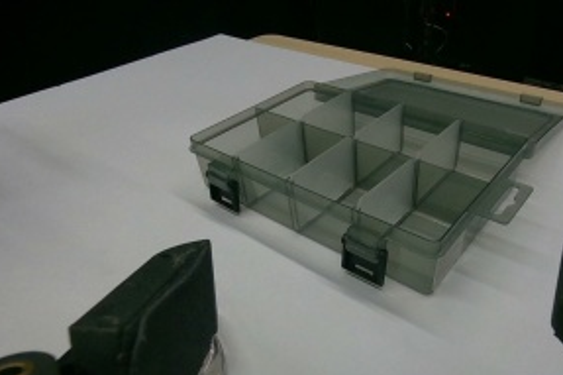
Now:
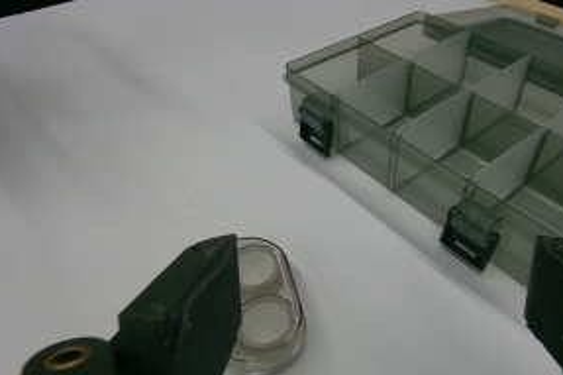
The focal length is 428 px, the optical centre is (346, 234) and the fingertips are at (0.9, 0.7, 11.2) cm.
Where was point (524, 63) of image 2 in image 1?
[397, 111]
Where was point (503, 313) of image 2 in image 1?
[405, 319]
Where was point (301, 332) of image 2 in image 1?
[217, 365]
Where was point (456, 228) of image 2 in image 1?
[351, 252]
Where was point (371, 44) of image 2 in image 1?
[267, 112]
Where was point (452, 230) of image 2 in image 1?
[349, 255]
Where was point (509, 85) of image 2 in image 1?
[387, 130]
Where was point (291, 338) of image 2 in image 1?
[207, 370]
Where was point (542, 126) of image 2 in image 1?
[412, 157]
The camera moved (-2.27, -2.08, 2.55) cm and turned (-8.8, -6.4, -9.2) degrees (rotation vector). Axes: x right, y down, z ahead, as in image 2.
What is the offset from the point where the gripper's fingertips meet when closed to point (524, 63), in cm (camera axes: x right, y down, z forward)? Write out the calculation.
In image 1: (397, 111)
Lens distortion: small
Without the rotation = (397, 111) rotated by (8.8, 6.4, 9.2) degrees = (477, 47)
Disparity in x = 477 - 524 = -47 px
Pixels from centre = 477 - 346 = 131 px
Depth = (focal length × move right - pixels from centre × move ahead) / disparity = (428 × (-2.27) - 131 × 2.55) / (-47) = (-971.56 - 334.05) / (-47) = -1305.61 / (-47) = 27.8 cm
Right of the camera = (x - centre x) × depth / focal length = (524 - 346) × 27.8 / 428 = 11.6 cm
Down from the camera = (y - centre y) × depth / focal length = (63 - 234) × 27.8 / 428 = -11.1 cm
From the fingertips = (right, down, depth) - fingertips = (11.6, -11.1, 27.8) - (0.9, 0.7, 11.2) = (10.7, -11.8, 16.6) cm
Would closing now pinch that exact spot? no
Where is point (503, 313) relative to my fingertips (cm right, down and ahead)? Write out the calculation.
In image 1: (405, 319)
Lens distortion: small
Without the rotation = (405, 319) rotated by (8.8, 6.4, 9.2) degrees = (444, 266)
Disparity in x = 444 - 503 = -59 px
Pixels from centre = 444 - 346 = 98 px
Depth = (focal length × move right - pixels from centre × move ahead) / disparity = (428 × (-2.27) - 98 × 2.55) / (-59) = (-971.56 - 249.9) / (-59) = -1221.46 / (-59) = 20.7 cm
Right of the camera = (x - centre x) × depth / focal length = (503 - 346) × 20.7 / 428 = 7.6 cm
Down from the camera = (y - centre y) × depth / focal length = (313 - 234) × 20.7 / 428 = 3.8 cm
From the fingertips = (right, down, depth) - fingertips = (7.6, 3.8, 20.7) - (0.9, 0.7, 11.2) = (6.7, 3.1, 9.5) cm
Would closing now pinch that exact spot? no
